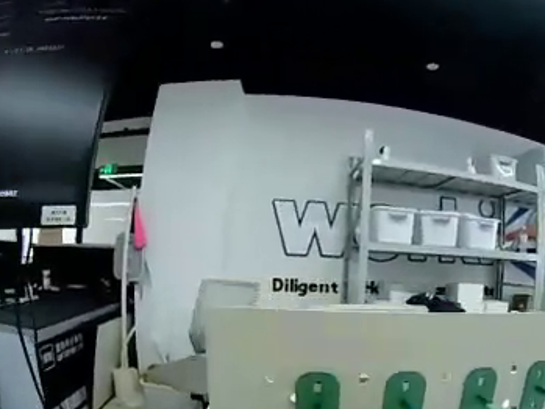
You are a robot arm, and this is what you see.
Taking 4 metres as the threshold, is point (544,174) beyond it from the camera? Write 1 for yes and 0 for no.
0

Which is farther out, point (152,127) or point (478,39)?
Point (152,127)

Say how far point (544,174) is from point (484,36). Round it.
1.2 metres

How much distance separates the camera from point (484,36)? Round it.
1.8 metres

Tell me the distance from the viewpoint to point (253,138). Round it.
2.8 metres

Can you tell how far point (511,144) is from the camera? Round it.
2.7 metres

